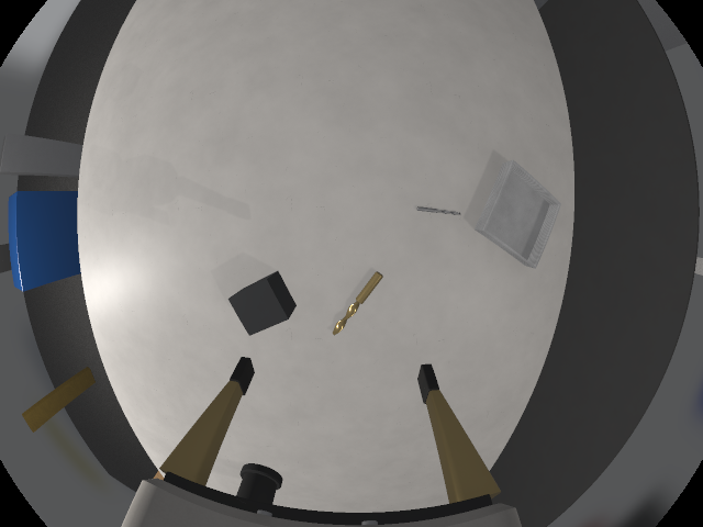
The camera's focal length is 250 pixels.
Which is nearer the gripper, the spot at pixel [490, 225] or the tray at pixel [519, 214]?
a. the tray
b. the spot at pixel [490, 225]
b.
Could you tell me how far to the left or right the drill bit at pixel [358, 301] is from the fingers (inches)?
right 0.6 inches
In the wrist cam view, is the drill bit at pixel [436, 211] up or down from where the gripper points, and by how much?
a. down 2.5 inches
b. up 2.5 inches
b.
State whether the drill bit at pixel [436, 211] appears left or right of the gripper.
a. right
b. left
a.
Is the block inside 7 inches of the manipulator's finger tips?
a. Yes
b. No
a.
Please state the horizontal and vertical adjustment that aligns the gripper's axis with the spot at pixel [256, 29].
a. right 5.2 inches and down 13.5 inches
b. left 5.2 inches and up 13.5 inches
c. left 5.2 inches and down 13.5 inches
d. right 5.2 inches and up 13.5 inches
b.
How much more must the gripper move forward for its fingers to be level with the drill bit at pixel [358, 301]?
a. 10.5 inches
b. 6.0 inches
b.
